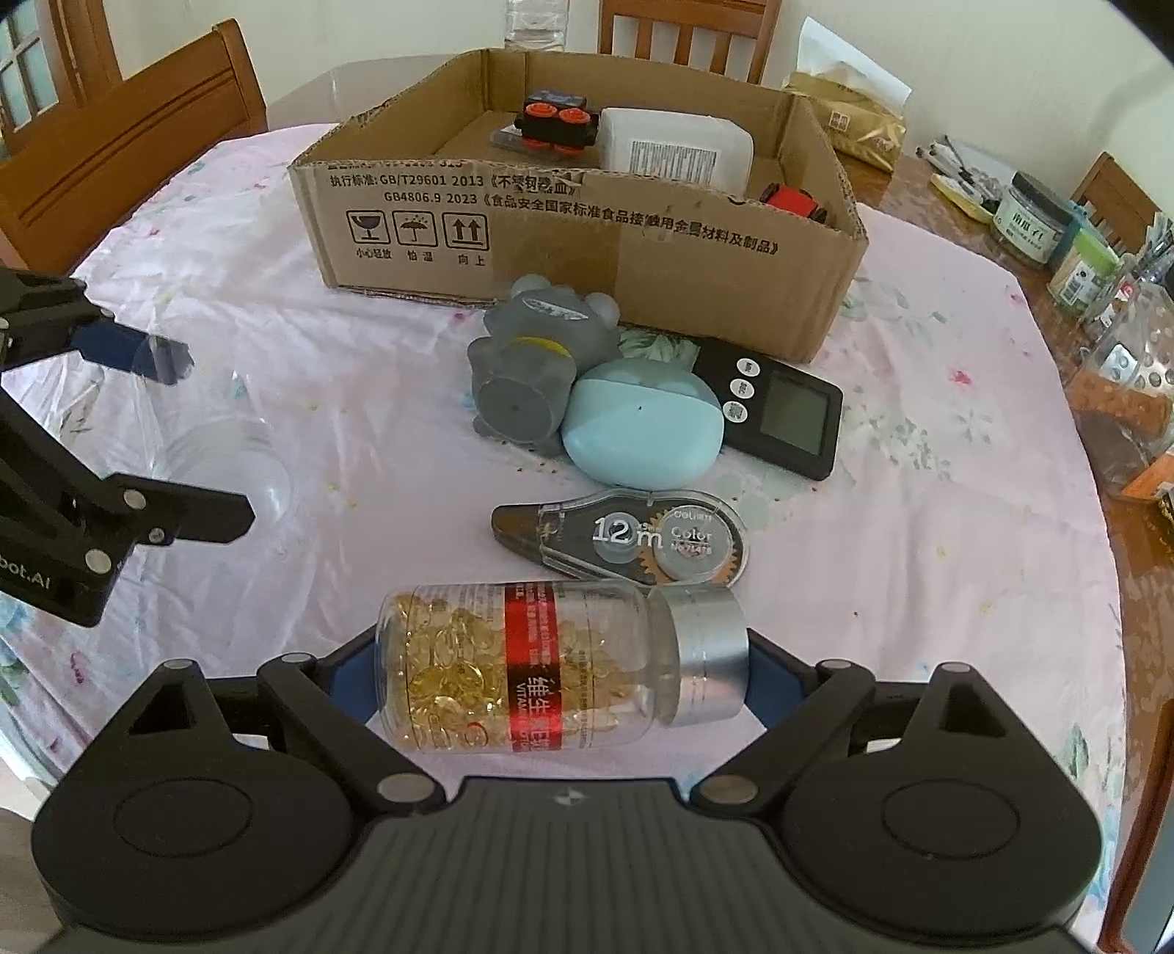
If the robot picked up the black digital timer, would it need to carry it left or right to reach the cardboard box seen at <409, 203>? Answer in JSON.
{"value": "left"}

What 3D move in camera directions (left/right, up/down, forward/back) takes the light blue round case seen at <646, 425> to the position of the grey plush toy seen at <548, 336>? Give it in m. Use signs: + is right and up and forward. Answer in JSON.
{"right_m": -0.034, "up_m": 0.034, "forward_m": 0.007}

Is the light blue round case seen at <646, 425> too wide to fit in a gripper that opens to 0.1 m? Answer in JSON.
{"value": false}

To reach the cardboard box seen at <409, 203>, which vertical direction in the picture must the light blue round case seen at <646, 425> travel? Answer in JSON.
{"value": "up"}

